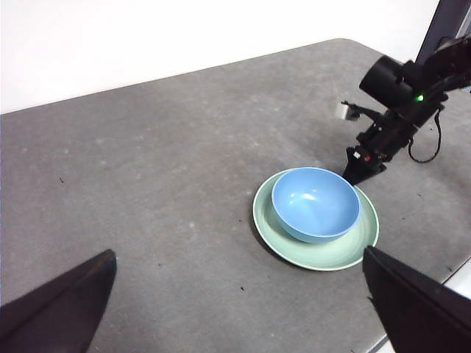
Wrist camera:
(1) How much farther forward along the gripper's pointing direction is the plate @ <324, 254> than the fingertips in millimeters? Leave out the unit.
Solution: 329
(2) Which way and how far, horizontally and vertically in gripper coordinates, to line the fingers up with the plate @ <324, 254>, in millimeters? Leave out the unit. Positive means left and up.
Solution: -125, -217
